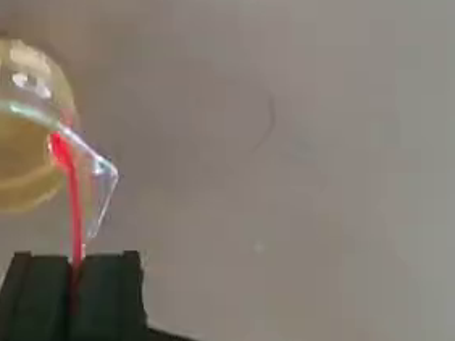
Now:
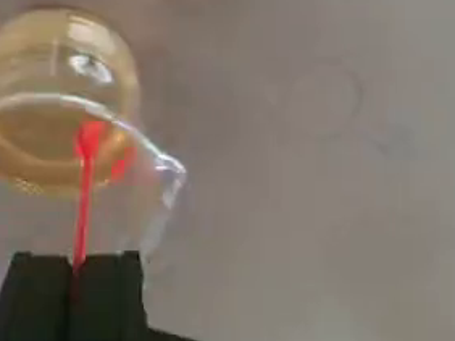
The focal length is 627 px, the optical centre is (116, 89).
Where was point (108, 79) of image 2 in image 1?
[48, 95]
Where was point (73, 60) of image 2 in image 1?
[15, 78]
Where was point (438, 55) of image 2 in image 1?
[338, 75]
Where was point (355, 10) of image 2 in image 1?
[264, 35]
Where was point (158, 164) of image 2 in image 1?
[96, 167]
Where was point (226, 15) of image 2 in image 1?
[151, 40]
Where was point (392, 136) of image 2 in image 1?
[304, 150]
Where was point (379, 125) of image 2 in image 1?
[292, 140]
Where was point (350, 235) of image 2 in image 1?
[273, 245]
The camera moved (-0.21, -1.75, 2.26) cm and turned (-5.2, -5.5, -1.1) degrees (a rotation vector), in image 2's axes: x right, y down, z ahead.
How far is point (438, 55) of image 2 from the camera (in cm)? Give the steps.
Match in image 1: (338, 75)
Lens distortion: small
With the camera's turn undone = (338, 75) rotated by (5.2, 5.5, 1.1) degrees = (411, 21)
Shift in y = 21 - 55 = -34 px
Pixels from centre = 21 - 89 = -68 px
Depth = (focal length · move down - pixels from centre · move ahead) / shift = (627 · (-1.75) - (-68) · 2.26) / (-34) = (-1097.25 - (-153.68)) / (-34) = -943.57 / (-34) = 27.8 cm
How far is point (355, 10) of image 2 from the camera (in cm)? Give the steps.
Match in image 1: (264, 35)
Lens distortion: small
With the camera's turn undone = (264, 35) rotated by (5.2, 5.5, 1.1) degrees = (333, -22)
Shift in y = -22 - 10 = -32 px
Pixels from centre = -22 - 89 = -111 px
Depth = (focal length · move down - pixels from centre · move ahead) / shift = (627 · (-1.75) - (-111) · 2.26) / (-32) = (-1097.25 - (-250.86)) / (-32) = -846.39 / (-32) = 26.4 cm
